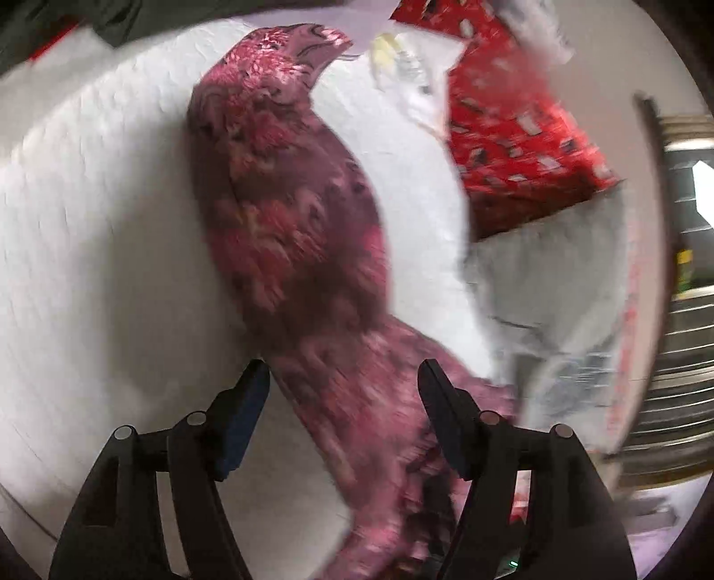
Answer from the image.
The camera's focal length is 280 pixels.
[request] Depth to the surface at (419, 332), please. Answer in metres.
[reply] It's roughly 0.230 m from the lens.
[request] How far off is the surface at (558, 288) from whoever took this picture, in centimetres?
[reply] I'd estimate 25.3 cm.
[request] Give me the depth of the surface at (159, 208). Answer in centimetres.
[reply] Roughly 10.8 cm.
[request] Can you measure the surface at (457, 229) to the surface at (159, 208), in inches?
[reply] Just about 12.1 in.
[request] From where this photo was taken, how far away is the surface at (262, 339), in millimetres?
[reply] 133 mm from the camera.
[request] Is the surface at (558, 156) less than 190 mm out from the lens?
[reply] No
